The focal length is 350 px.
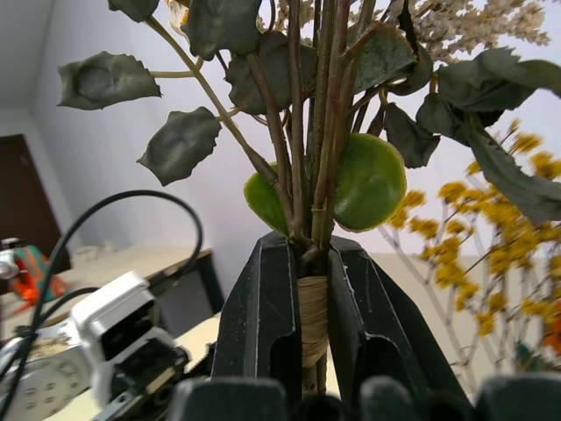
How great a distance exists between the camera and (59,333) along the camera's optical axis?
280 mm

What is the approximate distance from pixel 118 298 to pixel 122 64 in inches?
6.59

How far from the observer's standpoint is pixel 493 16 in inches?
4.14

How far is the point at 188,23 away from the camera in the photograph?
8.9 cm

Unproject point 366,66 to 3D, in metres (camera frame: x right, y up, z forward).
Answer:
(0.022, 0.035, 0.085)

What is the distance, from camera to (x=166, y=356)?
24.4cm

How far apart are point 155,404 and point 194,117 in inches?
8.51

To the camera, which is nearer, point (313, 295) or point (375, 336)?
point (375, 336)

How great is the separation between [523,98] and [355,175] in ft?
0.169

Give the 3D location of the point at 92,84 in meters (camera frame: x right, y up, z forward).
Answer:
(-0.053, 0.037, 0.100)

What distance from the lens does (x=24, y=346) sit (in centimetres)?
23.7

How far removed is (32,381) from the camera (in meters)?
0.254

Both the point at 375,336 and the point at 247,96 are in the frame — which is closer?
the point at 375,336

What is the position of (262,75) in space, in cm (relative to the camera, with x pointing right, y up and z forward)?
(-0.3, 3.4, 8.6)

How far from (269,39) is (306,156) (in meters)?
0.030

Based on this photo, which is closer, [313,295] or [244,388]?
[244,388]

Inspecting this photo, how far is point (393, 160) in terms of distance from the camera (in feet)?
0.289

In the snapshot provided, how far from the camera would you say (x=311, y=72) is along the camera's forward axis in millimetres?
86

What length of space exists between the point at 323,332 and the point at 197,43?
0.082 meters

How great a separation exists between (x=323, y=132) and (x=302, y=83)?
0.045ft

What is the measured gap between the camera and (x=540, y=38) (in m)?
0.120
